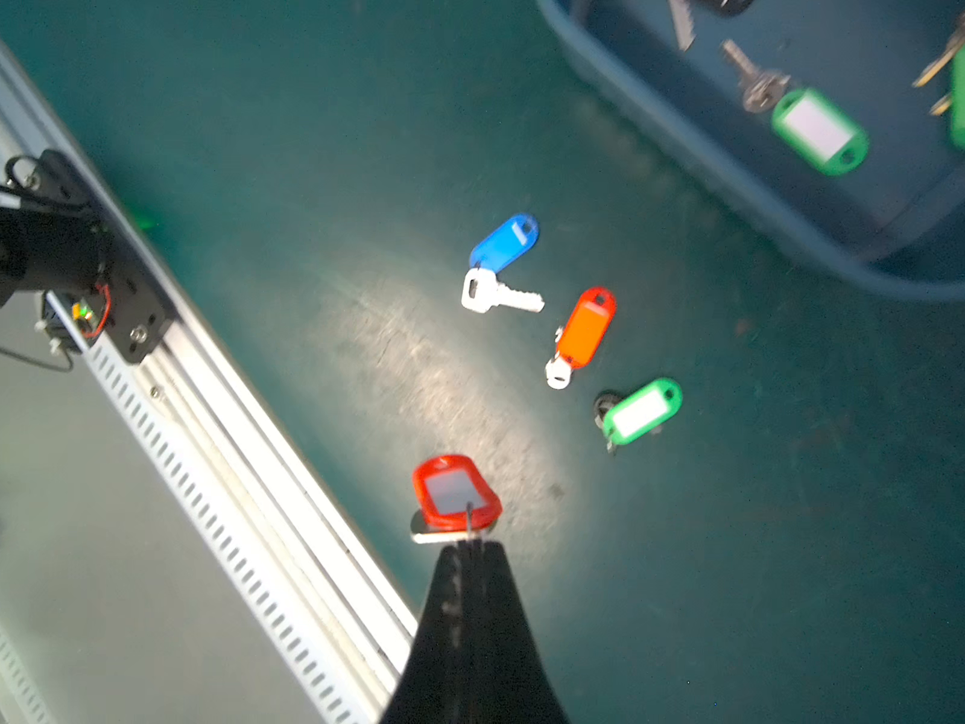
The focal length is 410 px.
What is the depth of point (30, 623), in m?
0.456
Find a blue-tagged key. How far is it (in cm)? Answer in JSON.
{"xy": [515, 234], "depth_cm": 25.9}
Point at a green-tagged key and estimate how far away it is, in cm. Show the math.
Pixel: (829, 139)
Endpoints: (781, 99), (859, 164)
Apparent size = sqrt((859 - 781)^2 + (164 - 99)^2) = 102 px
Actual size: about 4.9 cm
Depth = focal length * actual size / apparent size = 410 * 4.9 / 102 = 19.7 cm
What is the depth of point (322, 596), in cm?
33.2
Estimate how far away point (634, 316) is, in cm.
24.6
